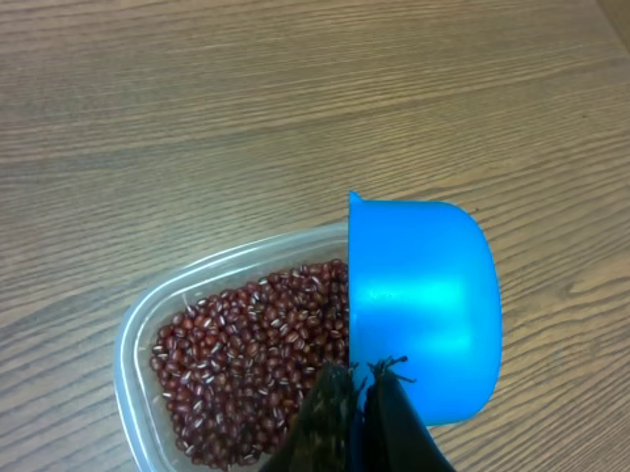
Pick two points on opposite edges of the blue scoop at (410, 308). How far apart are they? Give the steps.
Physical span ≈ 4.1 cm
Edge pixels: (350, 309), (500, 307)
Span in the image = √((500 - 350)² + (309 - 307)²) = 150 px
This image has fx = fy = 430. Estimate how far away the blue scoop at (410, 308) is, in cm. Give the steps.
Distance = focal length × physical span / span in the image = 430 × 4.1 / 150 = 11.8 cm
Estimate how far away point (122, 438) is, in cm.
24.0
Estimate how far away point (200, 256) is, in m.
0.285
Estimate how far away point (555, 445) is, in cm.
31.2
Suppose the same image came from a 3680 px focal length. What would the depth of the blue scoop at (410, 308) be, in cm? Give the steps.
Distance = focal length × physical span / span in the image = 3680 × 4.1 / 150 = 100.6 cm
